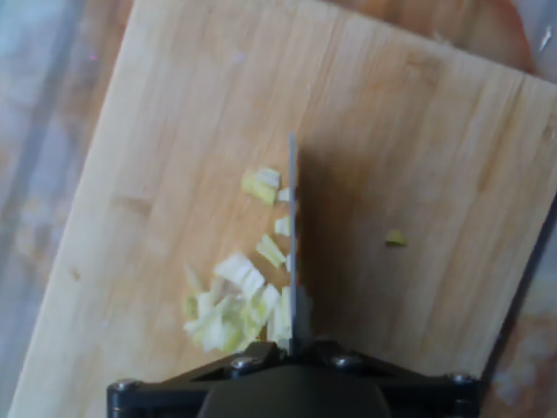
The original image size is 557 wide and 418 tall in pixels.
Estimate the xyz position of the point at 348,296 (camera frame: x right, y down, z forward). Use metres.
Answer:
(0.038, 0.047, 0.282)

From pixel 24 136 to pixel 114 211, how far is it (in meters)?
0.067

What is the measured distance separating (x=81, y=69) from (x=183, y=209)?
9.4cm

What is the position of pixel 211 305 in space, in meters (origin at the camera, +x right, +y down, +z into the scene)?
(-0.036, 0.052, 0.284)

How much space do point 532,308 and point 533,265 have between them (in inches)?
0.99

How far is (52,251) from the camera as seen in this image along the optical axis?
0.988ft

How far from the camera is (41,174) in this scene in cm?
29.5

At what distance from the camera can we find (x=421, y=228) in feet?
0.903

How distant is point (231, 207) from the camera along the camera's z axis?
0.276 metres

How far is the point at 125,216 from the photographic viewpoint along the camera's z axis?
0.278 m

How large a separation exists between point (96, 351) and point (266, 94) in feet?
0.540

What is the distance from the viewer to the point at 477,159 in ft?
0.883

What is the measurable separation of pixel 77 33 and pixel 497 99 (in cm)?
22.2

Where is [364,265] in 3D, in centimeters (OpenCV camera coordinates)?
(4.6, 3.0, 27.9)

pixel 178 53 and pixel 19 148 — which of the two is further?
pixel 19 148

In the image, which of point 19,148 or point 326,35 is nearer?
point 326,35

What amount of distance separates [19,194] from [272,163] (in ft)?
0.466

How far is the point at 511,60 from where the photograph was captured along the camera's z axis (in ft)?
0.913

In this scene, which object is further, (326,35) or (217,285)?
(217,285)

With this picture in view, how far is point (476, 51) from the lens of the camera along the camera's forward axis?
0.278m

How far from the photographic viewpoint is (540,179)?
0.270 metres
